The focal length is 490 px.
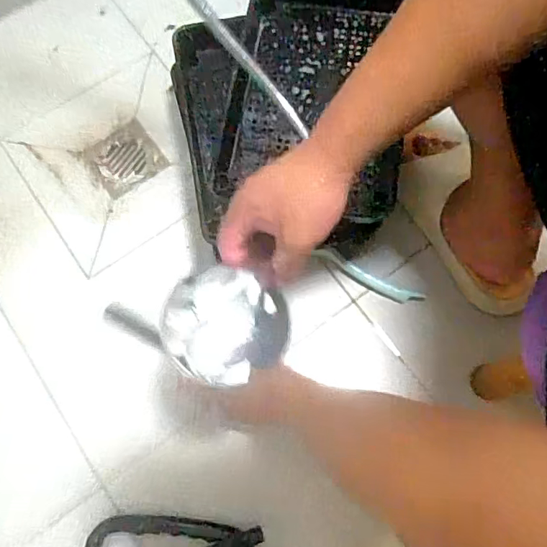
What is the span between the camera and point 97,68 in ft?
2.63

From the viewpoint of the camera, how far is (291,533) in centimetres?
57.5

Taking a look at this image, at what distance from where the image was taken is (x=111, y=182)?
73.6 cm

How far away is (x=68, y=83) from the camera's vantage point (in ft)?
2.63

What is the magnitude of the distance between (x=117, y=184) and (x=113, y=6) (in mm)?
342

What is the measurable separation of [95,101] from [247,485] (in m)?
0.61

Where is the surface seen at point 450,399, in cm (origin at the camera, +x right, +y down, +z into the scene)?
(22.9, 16.3, 63.4)

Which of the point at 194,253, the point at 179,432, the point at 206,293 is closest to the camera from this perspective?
the point at 206,293

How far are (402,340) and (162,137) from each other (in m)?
0.47

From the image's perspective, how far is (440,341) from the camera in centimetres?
66.2

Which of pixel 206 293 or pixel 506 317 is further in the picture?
pixel 506 317

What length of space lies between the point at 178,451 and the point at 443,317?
0.39 meters

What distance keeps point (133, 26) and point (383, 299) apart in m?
0.61

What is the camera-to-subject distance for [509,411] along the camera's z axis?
0.61 metres

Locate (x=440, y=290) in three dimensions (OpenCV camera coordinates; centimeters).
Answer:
(22.9, 2.3, 67.3)

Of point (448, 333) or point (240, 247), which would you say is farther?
point (448, 333)

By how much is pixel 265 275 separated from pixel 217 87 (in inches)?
13.22

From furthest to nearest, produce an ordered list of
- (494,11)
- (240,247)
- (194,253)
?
(194,253) → (240,247) → (494,11)

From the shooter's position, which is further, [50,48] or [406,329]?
[50,48]

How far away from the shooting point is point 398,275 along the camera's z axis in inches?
26.86

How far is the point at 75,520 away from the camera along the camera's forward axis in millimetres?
588

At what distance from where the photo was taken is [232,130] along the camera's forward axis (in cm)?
64.9

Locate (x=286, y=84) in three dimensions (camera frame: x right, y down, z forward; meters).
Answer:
(0.016, -0.244, 0.635)
